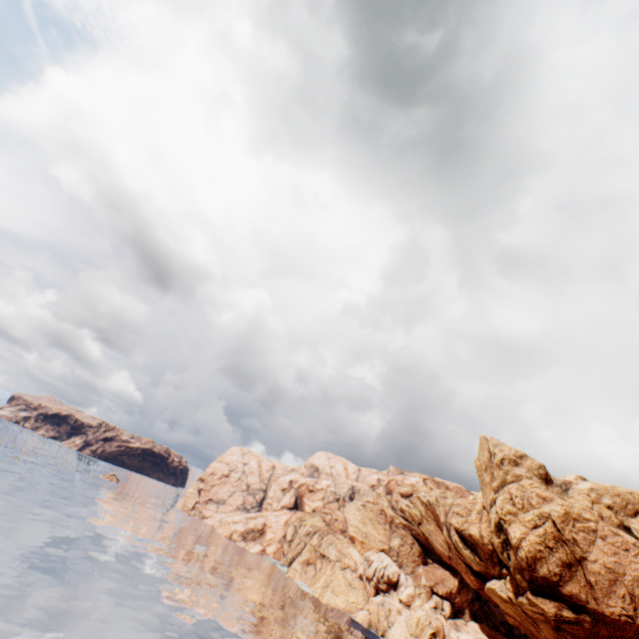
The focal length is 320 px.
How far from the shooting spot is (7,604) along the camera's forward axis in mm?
33219

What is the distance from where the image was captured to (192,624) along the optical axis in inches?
1727

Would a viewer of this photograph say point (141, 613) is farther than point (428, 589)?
No

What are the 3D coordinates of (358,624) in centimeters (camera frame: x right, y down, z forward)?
(890, 6886, 7212)

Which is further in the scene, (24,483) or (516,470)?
(24,483)

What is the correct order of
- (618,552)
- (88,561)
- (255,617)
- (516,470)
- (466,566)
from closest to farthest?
(618,552) < (88,561) < (255,617) < (516,470) < (466,566)

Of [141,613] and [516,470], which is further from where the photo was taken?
[516,470]

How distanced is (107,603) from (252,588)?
35355 millimetres

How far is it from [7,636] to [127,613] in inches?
562

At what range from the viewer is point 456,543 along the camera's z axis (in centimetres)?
7100

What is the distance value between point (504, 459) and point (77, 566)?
7343 cm

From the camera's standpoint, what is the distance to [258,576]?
249 ft

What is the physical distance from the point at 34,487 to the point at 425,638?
89.5 meters

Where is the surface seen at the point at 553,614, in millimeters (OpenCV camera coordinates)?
(33045, 41641, 45094)

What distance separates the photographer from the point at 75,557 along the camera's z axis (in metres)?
48.8

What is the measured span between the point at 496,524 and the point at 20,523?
79.5 m

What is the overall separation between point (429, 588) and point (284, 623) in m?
37.5

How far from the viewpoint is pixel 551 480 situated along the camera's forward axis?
198ft

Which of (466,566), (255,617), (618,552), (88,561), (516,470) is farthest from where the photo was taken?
(466,566)

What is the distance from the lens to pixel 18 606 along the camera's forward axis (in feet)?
110

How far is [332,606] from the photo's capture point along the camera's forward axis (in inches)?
3031

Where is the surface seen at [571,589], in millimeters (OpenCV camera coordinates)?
(35064, 37564, 44438)

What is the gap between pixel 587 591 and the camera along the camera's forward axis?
43594mm
